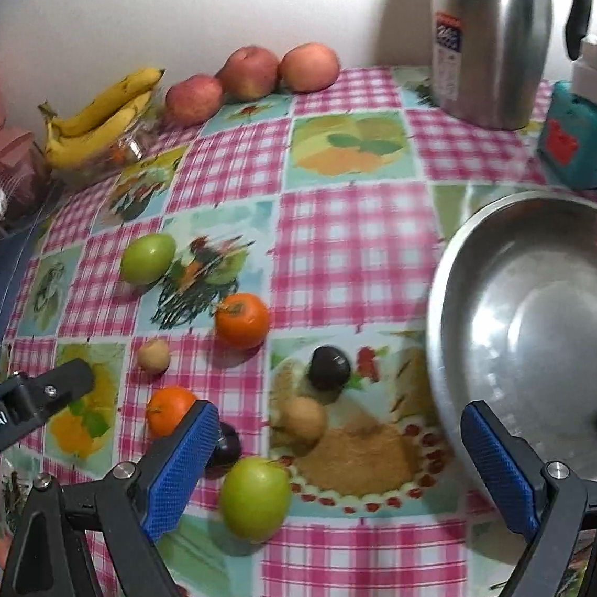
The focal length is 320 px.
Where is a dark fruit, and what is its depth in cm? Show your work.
Position in the image: (329, 372)
Edge pixels: (324, 390), (335, 347)
Size in pixels = √((335 - 324)² + (390 - 347)²) = 44 px
True size ≈ 2.6 cm
Distance = focal length · true size / size in pixels = 320 · 2.6 / 44 = 18.9 cm
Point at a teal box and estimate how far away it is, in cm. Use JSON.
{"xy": [588, 141], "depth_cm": 17.7}
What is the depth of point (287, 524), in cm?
16.2
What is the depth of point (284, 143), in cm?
28.6
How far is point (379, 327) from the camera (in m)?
0.204
